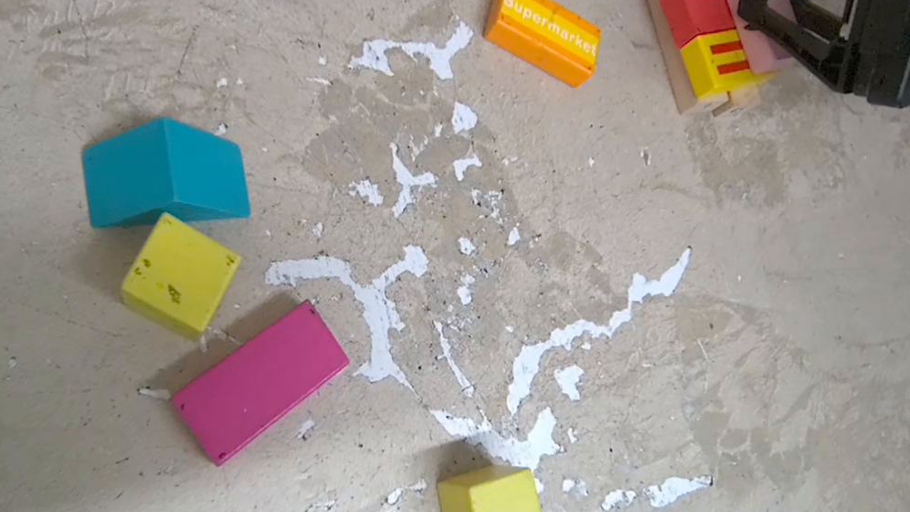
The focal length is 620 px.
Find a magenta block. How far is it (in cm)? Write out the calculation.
Location: (261, 382)
Endpoints: (192, 432), (331, 333)
Size in pixels = √((331 - 192)² + (432 - 333)²) = 171 px
True size ≈ 6.0 cm
Distance = focal length × true size / size in pixels = 620 × 6.0 / 171 = 21.8 cm
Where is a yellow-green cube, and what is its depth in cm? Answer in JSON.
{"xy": [178, 272], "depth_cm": 20.9}
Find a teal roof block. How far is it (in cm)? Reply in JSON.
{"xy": [164, 173], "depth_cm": 21.6}
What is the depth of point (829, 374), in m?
0.36
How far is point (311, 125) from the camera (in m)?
0.27
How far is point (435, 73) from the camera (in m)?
0.30
